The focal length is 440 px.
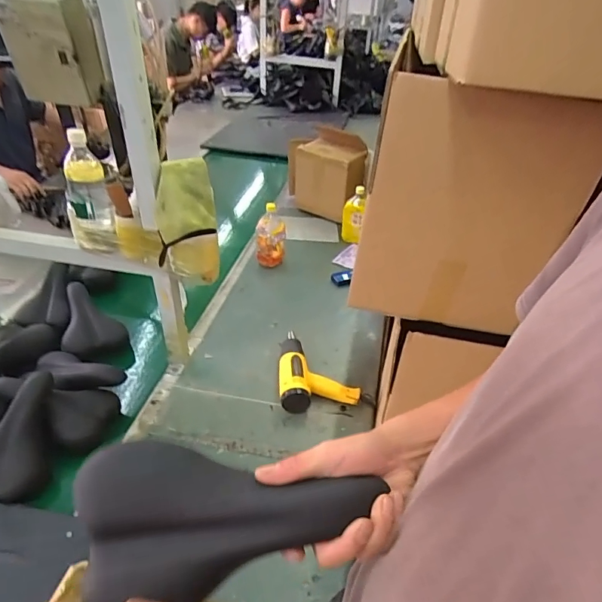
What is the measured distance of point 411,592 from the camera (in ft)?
0.92

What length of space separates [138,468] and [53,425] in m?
0.62

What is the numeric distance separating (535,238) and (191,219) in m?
0.60

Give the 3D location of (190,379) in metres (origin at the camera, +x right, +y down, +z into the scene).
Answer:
(-0.273, 0.205, 1.086)

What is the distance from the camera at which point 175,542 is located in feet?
1.07

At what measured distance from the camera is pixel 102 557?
0.32 m

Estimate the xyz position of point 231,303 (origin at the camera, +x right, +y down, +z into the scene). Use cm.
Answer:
(-20.7, 2.3, 136.6)

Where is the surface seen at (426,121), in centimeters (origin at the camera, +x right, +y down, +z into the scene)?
(16.2, -21.9, 61.4)

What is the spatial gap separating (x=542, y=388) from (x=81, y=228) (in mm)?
936

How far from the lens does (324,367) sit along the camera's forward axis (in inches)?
45.14

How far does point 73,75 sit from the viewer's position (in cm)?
174.7

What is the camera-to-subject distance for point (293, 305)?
1.38 meters

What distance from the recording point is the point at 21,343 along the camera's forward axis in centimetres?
113.1

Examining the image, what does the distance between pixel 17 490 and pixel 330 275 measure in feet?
3.49

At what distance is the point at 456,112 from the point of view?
0.60 metres

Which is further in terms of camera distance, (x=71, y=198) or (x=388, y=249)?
(x=71, y=198)

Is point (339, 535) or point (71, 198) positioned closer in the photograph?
point (339, 535)

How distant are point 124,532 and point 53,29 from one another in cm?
177.4

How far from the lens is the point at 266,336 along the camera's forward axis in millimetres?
1238

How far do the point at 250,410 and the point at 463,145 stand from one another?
0.69m

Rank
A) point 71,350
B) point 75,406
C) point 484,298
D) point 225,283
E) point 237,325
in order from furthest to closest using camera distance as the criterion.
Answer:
point 225,283
point 237,325
point 71,350
point 75,406
point 484,298

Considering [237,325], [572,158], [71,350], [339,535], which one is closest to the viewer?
[339,535]

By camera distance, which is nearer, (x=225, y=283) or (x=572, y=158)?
(x=572, y=158)
